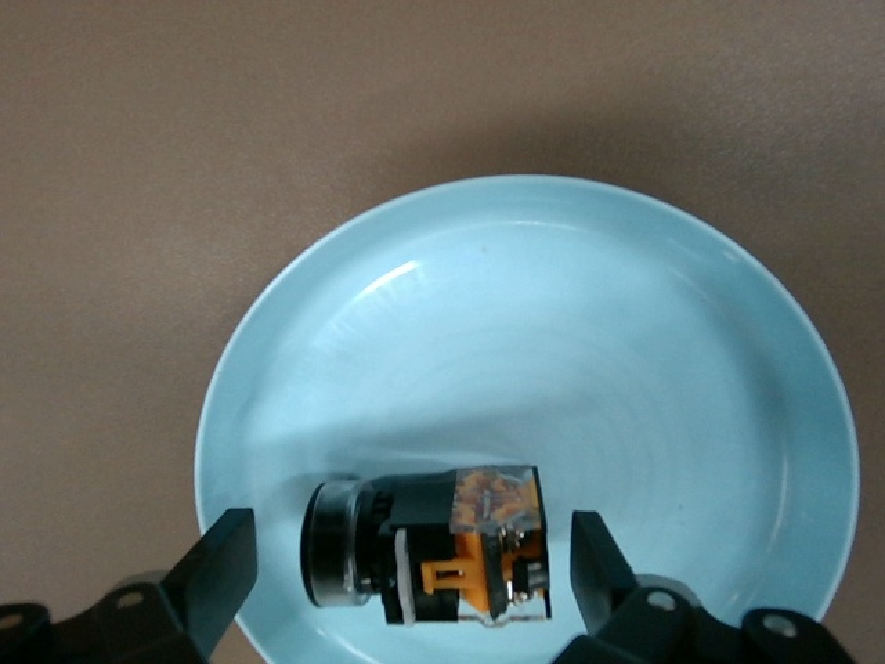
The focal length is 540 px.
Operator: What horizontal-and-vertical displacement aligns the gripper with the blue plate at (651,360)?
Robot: right by 69mm, then up by 56mm
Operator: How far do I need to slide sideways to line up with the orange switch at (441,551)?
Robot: right by 9mm
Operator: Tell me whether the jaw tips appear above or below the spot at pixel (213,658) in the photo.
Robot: above
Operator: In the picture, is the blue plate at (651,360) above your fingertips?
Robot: yes
